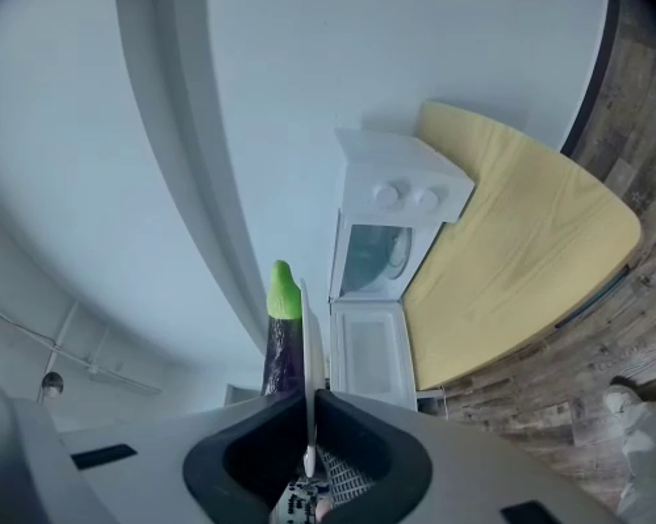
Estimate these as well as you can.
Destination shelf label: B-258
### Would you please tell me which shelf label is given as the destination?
The destination shelf label is B-258.

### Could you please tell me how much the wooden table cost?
I'm sorry, but the table's price can't be told from the photo.

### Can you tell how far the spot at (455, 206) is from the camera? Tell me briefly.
Close to 36.2 centimetres.

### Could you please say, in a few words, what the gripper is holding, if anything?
A thin, flat white object

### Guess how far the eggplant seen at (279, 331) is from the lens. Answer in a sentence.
The depth is 11.8 centimetres.

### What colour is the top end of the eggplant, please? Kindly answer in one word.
Green

